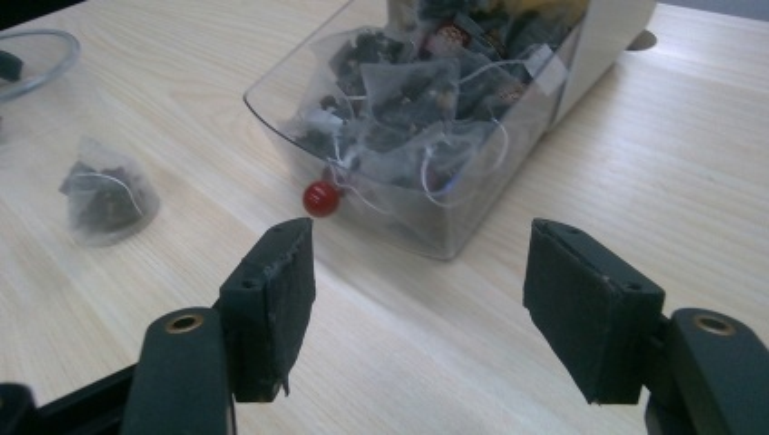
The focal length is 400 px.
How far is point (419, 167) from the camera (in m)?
0.158
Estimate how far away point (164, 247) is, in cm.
21.6
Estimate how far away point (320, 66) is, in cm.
21.9
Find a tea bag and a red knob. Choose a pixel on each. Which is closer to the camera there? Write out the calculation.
Tea bag: at (106, 200), depth ≈ 20.4 cm
Red knob: at (320, 198), depth ≈ 18.2 cm
Compare the depths: 18.2 < 20.4
Closer to the camera: red knob
